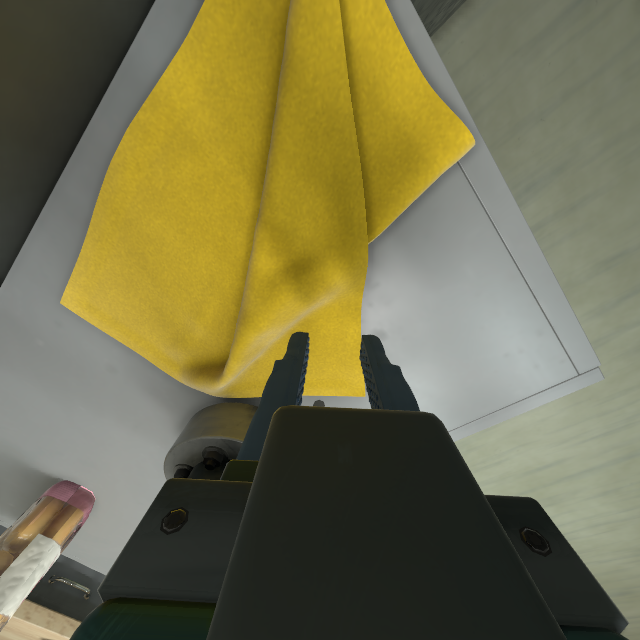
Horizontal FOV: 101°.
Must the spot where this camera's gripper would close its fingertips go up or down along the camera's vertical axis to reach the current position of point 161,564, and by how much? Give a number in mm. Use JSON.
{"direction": "down", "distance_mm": 24}

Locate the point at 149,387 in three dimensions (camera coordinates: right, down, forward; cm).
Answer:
(-18.8, 7.4, 28.8)

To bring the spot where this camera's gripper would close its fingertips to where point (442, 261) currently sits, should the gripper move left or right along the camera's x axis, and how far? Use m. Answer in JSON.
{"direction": "right", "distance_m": 0.084}

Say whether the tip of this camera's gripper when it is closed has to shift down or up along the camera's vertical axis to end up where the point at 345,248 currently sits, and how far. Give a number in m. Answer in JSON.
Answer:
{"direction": "up", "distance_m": 0.067}

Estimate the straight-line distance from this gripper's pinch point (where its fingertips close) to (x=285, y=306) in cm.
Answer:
5.6

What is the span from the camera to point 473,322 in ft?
0.721

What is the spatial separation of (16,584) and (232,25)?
1.919ft

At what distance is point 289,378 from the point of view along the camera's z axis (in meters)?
0.113

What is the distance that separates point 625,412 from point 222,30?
78.12 inches

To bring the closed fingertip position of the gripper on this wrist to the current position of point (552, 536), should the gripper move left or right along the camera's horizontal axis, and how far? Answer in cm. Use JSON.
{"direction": "right", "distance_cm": 3.4}

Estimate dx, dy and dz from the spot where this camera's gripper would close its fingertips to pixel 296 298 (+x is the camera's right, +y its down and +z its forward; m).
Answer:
(-0.027, -0.033, 0.032)

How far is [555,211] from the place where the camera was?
0.913 m

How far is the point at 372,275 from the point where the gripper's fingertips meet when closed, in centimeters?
7.4

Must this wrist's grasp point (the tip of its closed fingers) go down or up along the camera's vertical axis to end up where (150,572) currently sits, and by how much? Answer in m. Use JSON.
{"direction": "down", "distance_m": 0.025}

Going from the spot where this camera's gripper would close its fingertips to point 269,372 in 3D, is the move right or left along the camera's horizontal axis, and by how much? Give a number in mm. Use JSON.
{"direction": "left", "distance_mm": 59}

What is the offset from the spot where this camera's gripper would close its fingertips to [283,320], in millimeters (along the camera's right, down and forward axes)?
(-39, -16, 43)

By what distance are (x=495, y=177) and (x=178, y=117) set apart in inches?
8.35

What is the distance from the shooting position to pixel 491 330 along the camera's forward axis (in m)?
0.222

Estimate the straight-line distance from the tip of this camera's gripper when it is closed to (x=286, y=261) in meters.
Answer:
0.073

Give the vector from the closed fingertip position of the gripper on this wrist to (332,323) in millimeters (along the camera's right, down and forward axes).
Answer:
(2, -13, 60)
